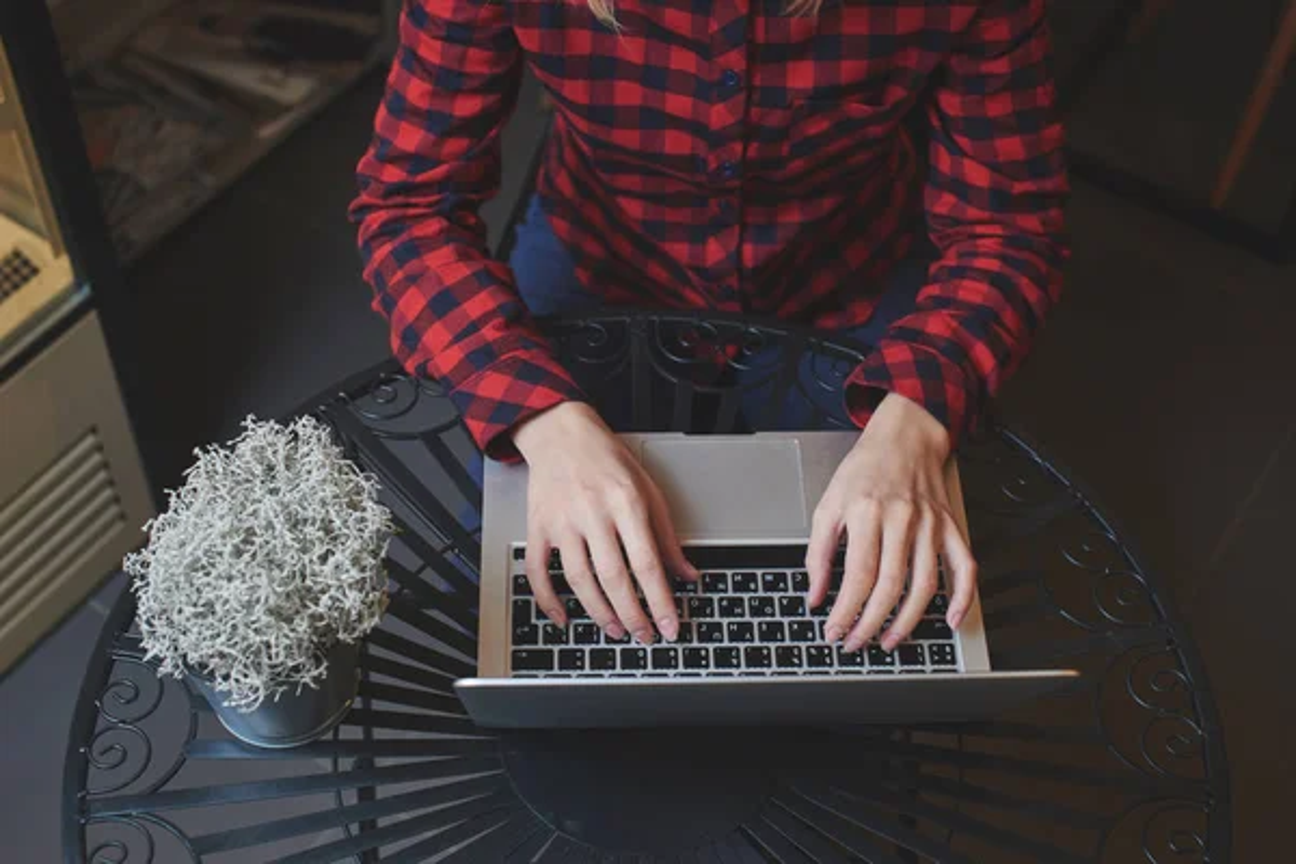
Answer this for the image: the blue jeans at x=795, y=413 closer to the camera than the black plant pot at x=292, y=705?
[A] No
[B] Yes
[A] No
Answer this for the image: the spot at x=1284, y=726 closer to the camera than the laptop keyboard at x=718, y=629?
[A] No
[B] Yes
[A] No
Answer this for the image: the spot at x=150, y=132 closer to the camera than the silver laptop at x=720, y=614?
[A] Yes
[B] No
[B] No
